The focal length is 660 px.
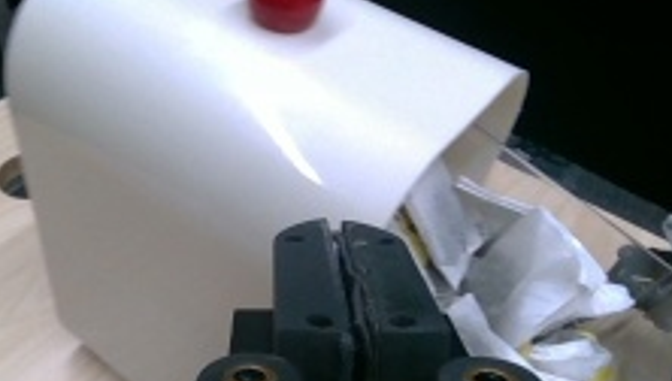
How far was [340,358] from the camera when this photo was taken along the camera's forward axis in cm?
8.3

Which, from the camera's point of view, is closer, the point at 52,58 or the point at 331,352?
the point at 331,352

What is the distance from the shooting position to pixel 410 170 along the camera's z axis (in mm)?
186

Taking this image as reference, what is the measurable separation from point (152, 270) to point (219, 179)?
65mm

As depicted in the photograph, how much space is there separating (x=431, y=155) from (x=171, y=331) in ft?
0.450

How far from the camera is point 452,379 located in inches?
2.91

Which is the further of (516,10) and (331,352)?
(516,10)

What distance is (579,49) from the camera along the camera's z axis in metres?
1.179

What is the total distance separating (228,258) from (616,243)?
0.158 metres

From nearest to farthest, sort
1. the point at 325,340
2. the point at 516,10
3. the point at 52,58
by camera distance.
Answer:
the point at 325,340
the point at 52,58
the point at 516,10

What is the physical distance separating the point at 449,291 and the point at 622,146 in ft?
3.633

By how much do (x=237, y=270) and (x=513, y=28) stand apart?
1089 mm

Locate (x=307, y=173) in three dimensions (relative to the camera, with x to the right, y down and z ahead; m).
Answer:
(-0.009, -0.005, 0.190)

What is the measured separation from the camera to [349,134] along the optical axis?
0.635 feet

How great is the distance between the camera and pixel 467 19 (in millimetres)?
1216

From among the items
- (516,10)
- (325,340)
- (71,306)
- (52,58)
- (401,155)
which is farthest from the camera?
(516,10)

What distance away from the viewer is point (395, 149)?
7.48 inches

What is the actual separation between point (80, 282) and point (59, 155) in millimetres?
79

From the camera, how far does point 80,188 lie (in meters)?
0.246

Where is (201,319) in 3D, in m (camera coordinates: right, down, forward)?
(-0.051, 0.048, 0.241)

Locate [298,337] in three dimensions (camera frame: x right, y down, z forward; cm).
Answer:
(-0.5, 1.9, 8.3)

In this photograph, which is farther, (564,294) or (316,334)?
(564,294)

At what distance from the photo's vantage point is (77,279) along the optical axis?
29.3 cm
